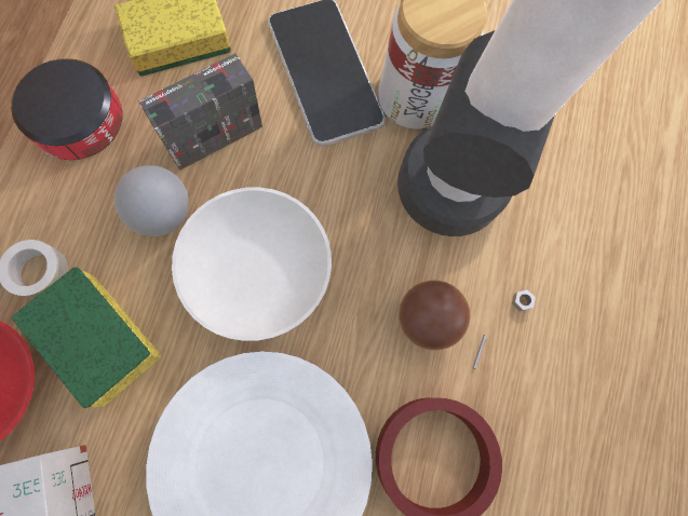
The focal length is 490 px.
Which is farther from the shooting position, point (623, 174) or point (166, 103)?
point (623, 174)

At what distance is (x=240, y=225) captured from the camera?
43.1 cm

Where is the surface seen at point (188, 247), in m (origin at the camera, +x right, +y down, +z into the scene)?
(-0.130, -0.008, 0.409)

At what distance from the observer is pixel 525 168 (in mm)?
316

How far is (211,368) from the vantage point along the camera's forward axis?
391 mm

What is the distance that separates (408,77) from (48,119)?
306 millimetres

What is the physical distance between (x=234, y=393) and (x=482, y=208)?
0.255 metres

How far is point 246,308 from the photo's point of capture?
0.416 m

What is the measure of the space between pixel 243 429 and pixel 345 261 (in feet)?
0.538

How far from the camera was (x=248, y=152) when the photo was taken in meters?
0.459

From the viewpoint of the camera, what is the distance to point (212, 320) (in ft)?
1.295

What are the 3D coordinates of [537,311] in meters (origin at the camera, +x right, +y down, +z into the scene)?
(0.169, 0.047, 0.433)

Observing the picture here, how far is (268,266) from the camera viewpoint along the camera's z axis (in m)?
0.427

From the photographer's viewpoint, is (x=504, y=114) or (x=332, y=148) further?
(x=332, y=148)

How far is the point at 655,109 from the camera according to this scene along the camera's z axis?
0.494 meters

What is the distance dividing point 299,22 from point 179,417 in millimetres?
382
